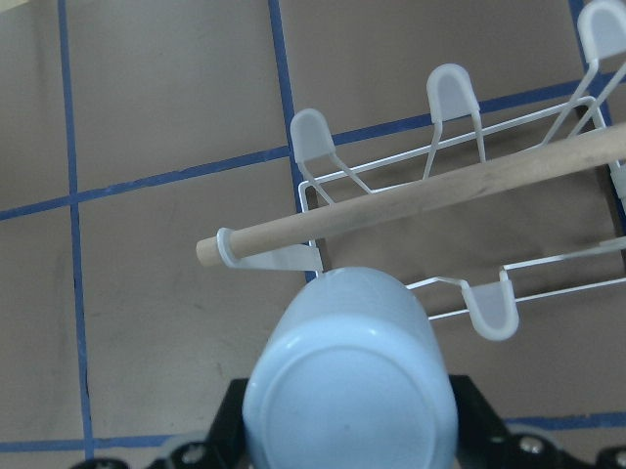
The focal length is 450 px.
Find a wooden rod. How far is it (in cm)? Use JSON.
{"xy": [588, 150], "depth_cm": 17.3}
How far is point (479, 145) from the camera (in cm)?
30.7
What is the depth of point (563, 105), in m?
0.341
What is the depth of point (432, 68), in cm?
37.1
